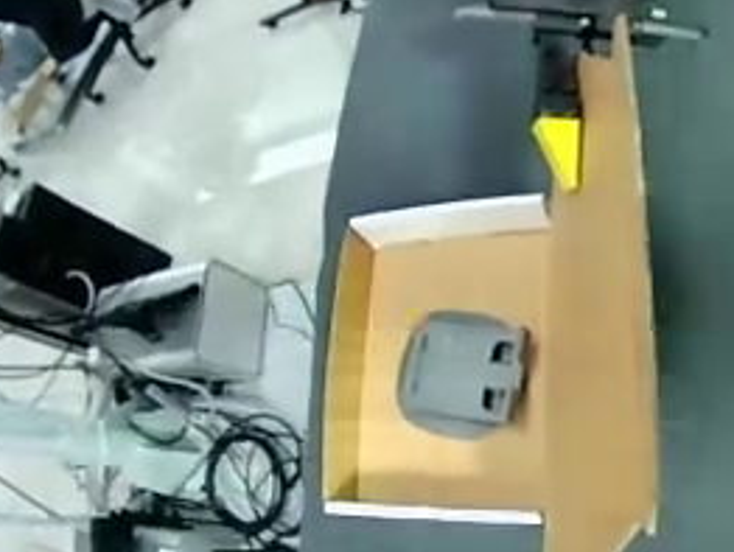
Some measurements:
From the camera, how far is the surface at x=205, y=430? 50.5 in.
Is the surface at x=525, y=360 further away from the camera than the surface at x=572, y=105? Yes.
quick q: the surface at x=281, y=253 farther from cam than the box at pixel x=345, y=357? Yes.
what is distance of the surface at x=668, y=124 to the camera 15.0 in.
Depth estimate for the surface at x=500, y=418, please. 13.6 in.
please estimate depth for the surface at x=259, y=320 52.7 in.
